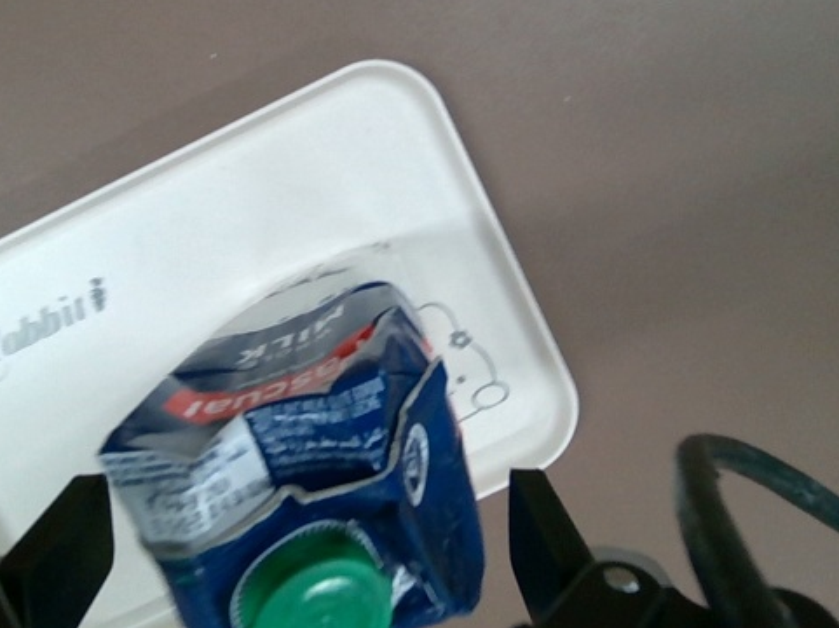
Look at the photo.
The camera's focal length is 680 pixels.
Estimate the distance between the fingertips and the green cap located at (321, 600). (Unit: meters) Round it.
0.03 m
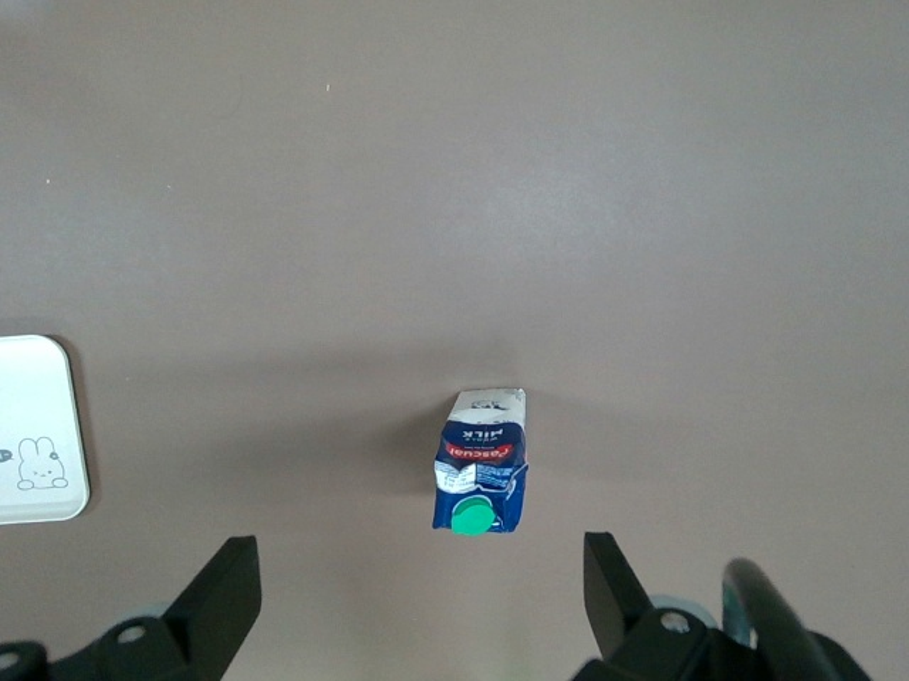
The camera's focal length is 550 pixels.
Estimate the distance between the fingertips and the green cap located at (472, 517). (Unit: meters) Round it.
0.27 m
